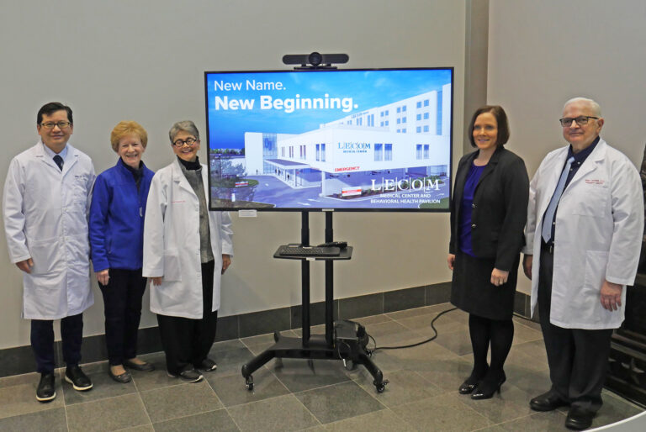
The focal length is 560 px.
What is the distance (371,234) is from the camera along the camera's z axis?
437 centimetres

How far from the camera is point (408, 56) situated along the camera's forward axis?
14.2ft

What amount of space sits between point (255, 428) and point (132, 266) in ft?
3.80

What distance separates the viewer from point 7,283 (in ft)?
10.7

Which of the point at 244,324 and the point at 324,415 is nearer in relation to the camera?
the point at 324,415

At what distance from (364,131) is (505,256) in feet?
3.25

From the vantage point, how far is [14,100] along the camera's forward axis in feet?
10.5

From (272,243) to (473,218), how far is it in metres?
1.61

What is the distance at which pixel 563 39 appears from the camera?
12.6ft

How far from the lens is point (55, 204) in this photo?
3010 millimetres

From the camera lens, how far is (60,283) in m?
3.02

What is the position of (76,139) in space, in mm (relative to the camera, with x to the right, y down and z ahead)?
(-1474, -456, 3367)

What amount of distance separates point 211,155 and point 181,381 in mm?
1322

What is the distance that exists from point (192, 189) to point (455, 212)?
148 centimetres

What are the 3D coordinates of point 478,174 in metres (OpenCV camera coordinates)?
(0.81, -0.22, 2.95)

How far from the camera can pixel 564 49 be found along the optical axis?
151 inches

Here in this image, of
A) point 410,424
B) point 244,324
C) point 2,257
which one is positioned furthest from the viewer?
point 244,324

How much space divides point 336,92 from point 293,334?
6.08 feet

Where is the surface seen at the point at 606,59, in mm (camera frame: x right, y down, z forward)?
(1774, -980, 3512)

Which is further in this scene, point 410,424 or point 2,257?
point 2,257

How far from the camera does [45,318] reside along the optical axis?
9.84 ft

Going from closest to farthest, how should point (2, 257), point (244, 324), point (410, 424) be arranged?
point (410, 424), point (2, 257), point (244, 324)

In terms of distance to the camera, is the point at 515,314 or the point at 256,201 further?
the point at 515,314
